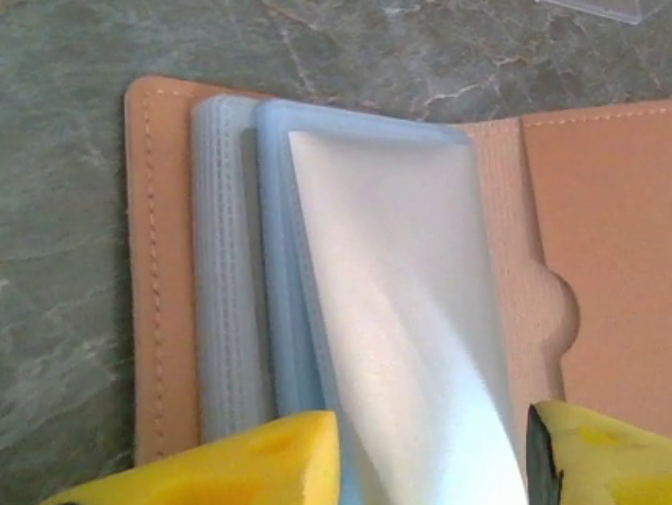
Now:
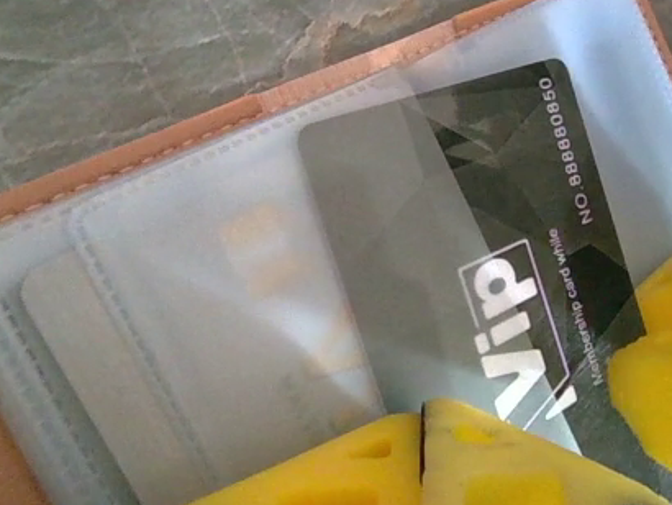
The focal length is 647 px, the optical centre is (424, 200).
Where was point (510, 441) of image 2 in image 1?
on the gripper
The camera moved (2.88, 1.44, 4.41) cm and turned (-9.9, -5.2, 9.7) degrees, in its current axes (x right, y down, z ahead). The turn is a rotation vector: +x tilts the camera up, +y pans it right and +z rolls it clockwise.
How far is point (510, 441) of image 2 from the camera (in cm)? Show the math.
In image 1: it moves with the camera, so can't triangulate
Depth by eye ≈ 7.8 cm
